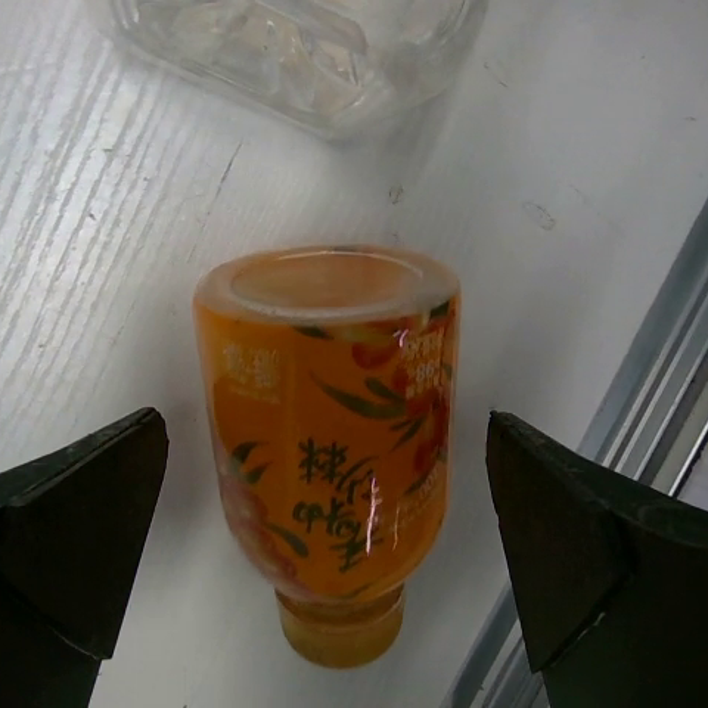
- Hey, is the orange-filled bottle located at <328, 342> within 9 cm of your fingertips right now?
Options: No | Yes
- Yes
